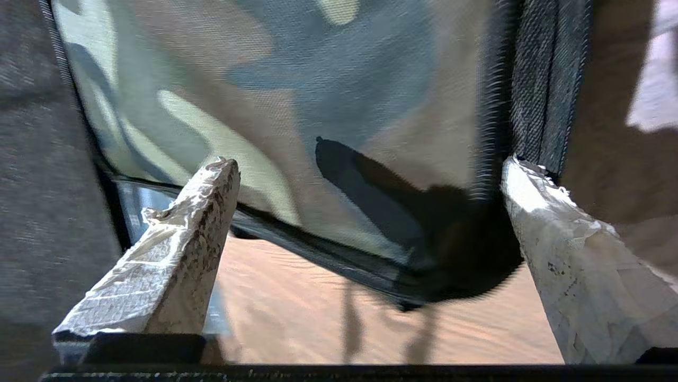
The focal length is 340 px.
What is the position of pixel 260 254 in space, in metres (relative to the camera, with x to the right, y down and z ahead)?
(-0.120, 0.091, 0.520)

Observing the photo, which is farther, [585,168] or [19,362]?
[19,362]

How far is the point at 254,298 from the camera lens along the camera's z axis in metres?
0.575

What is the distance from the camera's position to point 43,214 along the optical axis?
1.658 feet

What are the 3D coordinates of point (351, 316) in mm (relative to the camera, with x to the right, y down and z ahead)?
(15, 153, 430)

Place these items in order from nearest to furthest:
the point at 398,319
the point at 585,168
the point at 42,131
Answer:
1. the point at 585,168
2. the point at 398,319
3. the point at 42,131

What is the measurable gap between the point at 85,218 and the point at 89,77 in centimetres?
42.0

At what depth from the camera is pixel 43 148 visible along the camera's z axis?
49.1cm

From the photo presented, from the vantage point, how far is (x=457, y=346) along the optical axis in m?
0.343

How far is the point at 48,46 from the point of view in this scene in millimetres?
458

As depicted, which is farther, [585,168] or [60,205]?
[60,205]

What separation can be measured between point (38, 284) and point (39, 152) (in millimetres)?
202

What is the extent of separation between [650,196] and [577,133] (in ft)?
0.191

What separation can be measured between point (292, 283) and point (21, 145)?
42.2 cm

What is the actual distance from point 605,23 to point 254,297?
1.811 ft

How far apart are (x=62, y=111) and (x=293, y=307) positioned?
0.447m

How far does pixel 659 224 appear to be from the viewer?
8.52 inches

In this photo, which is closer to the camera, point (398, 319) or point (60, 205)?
point (398, 319)

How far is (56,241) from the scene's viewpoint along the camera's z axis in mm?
525

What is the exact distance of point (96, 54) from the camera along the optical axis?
21.6 cm

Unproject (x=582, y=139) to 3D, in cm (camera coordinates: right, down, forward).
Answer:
(16.2, -3.7, 22.6)

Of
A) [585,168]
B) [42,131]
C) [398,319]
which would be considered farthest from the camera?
[42,131]

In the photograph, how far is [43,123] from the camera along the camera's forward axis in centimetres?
48.5
